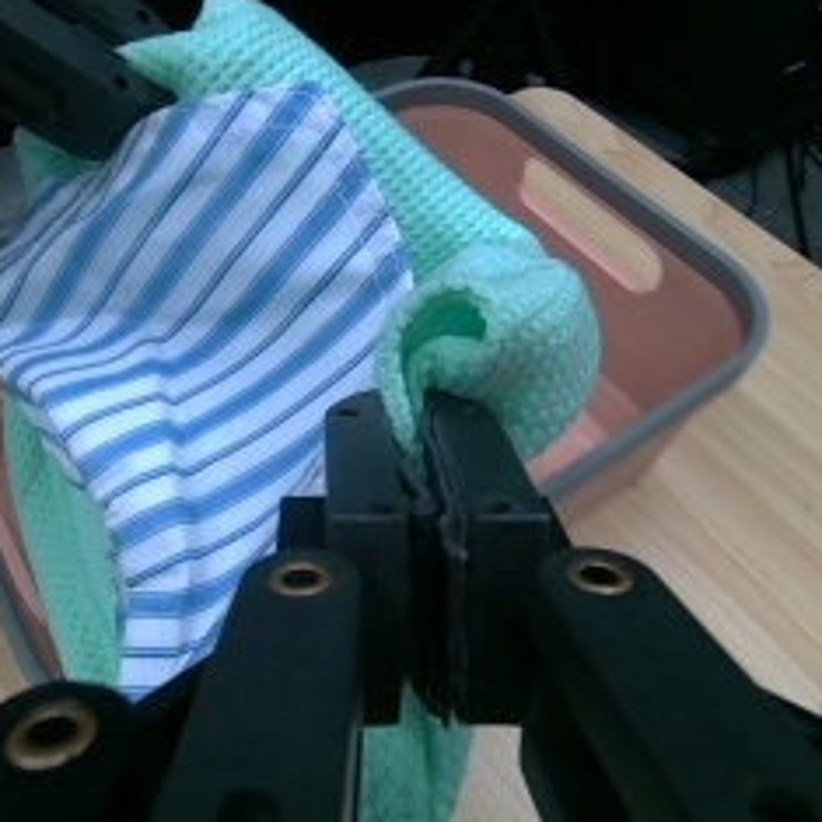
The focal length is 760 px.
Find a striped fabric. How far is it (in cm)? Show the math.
Location: (190, 288)
Edge pixels: (57, 450), (407, 275)
Size in pixels = √((407 − 57)² + (450 − 275)²) = 391 px
Physical size ≈ 7.2 cm
Depth = focal length × physical size / size in pixels = 760 × 7.2 / 391 = 14.0 cm
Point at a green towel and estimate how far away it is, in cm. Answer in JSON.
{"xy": [487, 337], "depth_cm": 11.2}
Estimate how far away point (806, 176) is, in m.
1.543
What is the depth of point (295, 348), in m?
0.146
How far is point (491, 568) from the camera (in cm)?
7.6
